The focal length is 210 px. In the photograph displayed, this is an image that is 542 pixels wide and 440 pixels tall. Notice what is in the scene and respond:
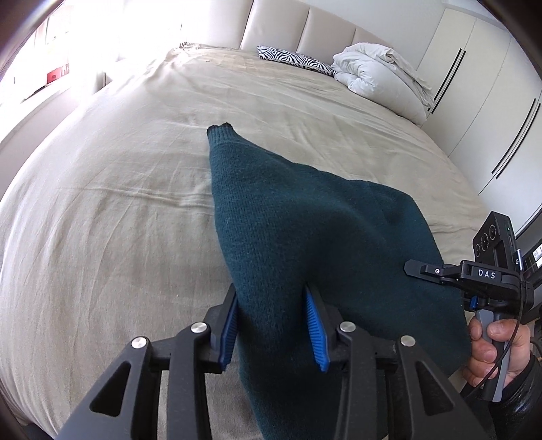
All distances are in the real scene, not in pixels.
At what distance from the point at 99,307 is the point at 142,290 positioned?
38 millimetres

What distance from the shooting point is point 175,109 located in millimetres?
282

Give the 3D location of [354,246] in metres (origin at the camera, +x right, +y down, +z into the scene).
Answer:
(0.064, 0.011, 0.149)

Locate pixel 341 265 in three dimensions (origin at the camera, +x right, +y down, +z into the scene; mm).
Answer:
(50, 23, 138)

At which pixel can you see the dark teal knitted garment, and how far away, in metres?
[305,237], 0.125 metres

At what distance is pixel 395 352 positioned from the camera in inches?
2.37

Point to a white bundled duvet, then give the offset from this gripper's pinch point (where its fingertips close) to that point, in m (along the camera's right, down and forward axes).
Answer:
[379,81], offset (0.625, -0.891, 0.690)

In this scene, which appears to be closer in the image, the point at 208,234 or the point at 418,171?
the point at 208,234

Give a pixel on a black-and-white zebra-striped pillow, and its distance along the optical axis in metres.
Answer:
(295,61), 1.096 metres

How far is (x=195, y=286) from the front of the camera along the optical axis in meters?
0.135

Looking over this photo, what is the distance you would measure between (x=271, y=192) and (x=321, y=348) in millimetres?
109

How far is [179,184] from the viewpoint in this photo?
0.602ft

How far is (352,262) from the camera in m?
0.143

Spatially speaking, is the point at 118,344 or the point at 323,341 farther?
the point at 118,344

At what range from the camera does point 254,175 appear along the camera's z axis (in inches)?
6.23

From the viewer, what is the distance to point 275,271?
4.19 inches

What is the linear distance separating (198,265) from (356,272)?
11.7 cm

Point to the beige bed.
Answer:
(119,203)

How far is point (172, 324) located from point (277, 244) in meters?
0.086

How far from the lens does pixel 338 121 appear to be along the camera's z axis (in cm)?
44.8

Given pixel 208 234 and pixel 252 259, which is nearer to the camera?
pixel 252 259
